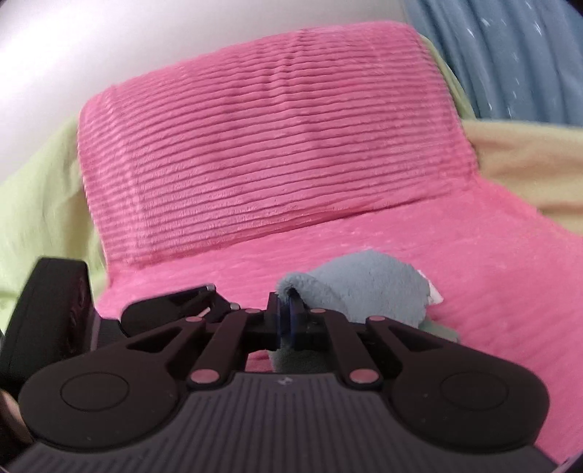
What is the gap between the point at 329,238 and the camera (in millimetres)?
472

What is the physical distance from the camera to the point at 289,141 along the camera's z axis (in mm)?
499

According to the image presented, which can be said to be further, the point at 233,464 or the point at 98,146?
the point at 98,146

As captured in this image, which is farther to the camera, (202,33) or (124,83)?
(202,33)

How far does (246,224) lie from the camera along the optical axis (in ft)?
1.63

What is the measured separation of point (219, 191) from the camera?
18.98 inches

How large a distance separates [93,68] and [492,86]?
1.09 meters

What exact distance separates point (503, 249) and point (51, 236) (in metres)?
0.85

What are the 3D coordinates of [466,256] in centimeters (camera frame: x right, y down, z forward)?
(25.4, 2.9, 32.5)

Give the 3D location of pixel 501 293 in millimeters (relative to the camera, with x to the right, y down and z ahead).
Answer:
(246, 66, 238)

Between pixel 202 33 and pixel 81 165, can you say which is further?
pixel 202 33

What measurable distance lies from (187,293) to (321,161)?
361mm

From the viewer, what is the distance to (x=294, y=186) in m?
0.51

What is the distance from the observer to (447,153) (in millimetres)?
525

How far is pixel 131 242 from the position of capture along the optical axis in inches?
18.31

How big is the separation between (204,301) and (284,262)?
0.563 ft

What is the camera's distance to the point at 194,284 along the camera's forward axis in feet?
1.32
